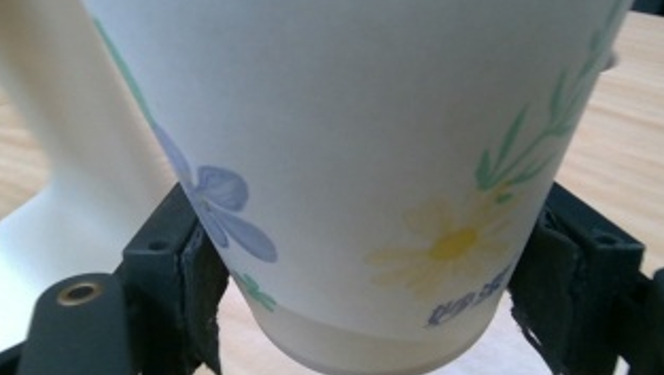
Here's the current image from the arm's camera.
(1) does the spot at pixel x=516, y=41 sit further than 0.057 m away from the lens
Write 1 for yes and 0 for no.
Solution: 0
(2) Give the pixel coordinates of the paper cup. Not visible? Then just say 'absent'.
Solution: x=351, y=121
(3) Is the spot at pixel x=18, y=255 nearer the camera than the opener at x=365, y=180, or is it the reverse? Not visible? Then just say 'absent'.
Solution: absent
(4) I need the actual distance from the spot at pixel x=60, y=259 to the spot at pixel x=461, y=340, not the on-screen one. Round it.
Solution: 0.20 m
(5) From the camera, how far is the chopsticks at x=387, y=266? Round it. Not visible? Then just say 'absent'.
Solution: absent
